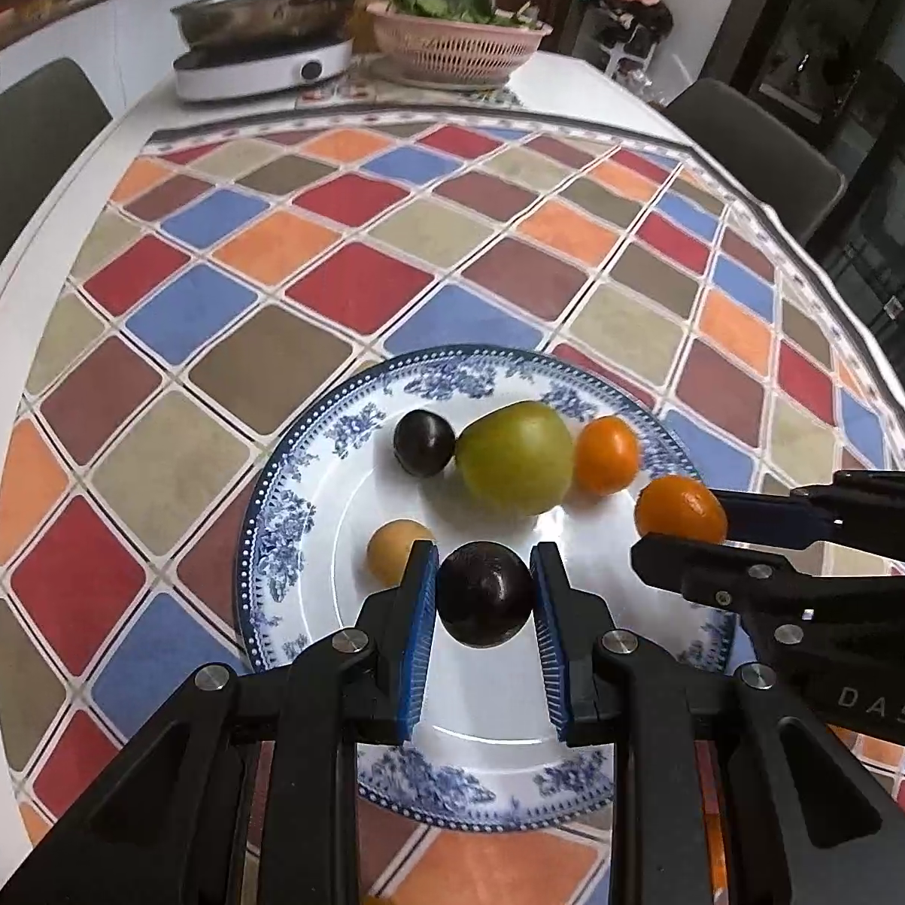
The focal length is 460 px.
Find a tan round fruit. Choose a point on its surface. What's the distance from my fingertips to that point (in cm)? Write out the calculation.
Where the fingertips would meet: at (483, 559), depth ≈ 13.1 cm
Tan round fruit: at (390, 543), depth ≈ 16.2 cm
Forward = object depth - fingertip depth = 16.2 - 13.1 = 3.1 cm
Right of the fingertips ≈ -3.3 cm
Down from the fingertips ≈ 0.3 cm
Total distance = sqrt(forward^2 + right^2 + down^2) = sqrt(3.1^2 + (-3.3)^2 + 0.3^2) = 4.5 cm
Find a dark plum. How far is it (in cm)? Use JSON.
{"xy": [482, 584], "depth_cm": 10.5}
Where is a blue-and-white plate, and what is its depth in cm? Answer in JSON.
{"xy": [482, 760], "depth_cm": 14.2}
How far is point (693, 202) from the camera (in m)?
0.422
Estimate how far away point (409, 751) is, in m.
0.138
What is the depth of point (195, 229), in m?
0.264
